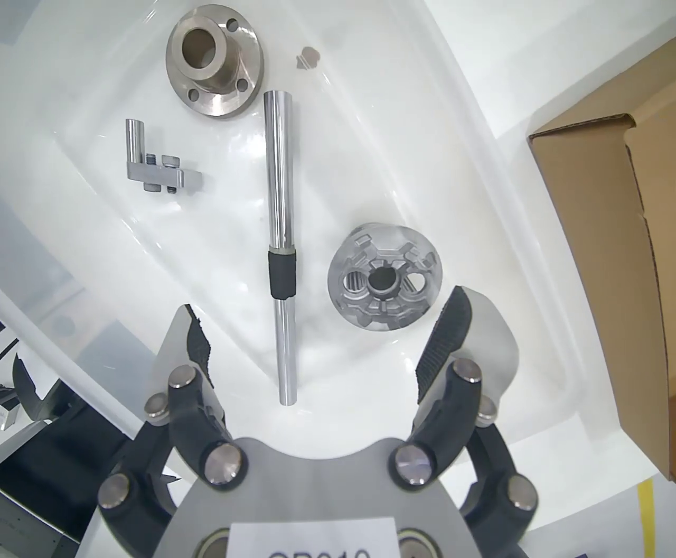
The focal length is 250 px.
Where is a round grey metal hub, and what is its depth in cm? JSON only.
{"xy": [214, 55], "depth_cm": 14.6}
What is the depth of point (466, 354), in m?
0.079
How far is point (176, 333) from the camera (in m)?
0.097
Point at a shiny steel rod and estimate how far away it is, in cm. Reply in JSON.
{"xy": [275, 101], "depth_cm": 15.2}
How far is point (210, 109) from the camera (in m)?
0.161
